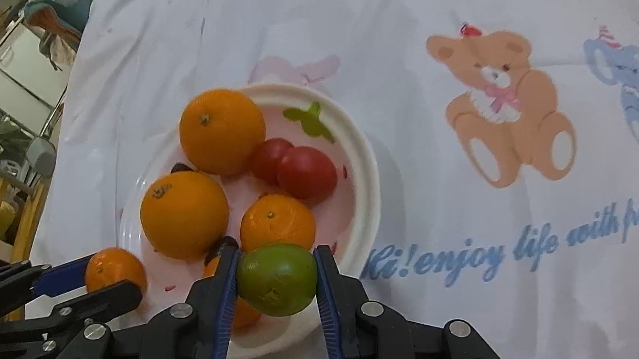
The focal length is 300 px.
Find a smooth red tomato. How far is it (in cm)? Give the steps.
Pixel: (308, 176)
Edge pixels: (280, 160), (335, 187)
Size in pixels = √((335 - 280)² + (187 - 160)²) = 61 px
Actual size ≈ 3.6 cm
Distance = focal length × actual size / size in pixels = 300 × 3.6 / 61 = 17.7 cm
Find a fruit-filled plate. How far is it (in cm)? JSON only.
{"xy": [300, 116], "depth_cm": 20.5}
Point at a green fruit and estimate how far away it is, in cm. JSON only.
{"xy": [276, 277], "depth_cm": 10.4}
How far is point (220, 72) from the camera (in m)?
0.266
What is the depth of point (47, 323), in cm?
9.2
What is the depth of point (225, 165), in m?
0.198
